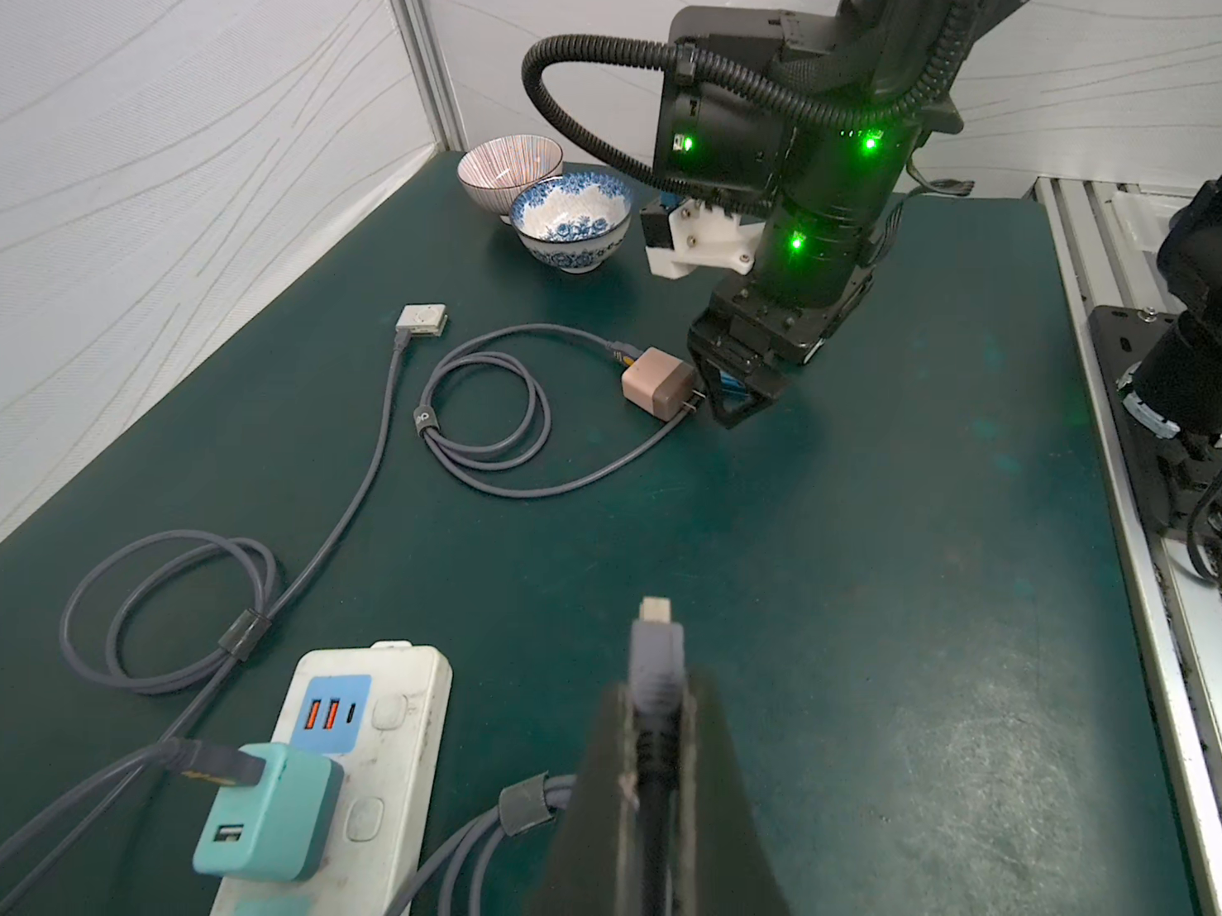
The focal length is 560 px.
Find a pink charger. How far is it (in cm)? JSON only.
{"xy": [650, 384], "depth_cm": 41.3}
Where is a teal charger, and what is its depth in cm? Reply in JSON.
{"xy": [265, 817], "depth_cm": 21.6}
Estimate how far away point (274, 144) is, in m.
0.567
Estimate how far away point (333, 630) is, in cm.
34.1
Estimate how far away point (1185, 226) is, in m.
0.318
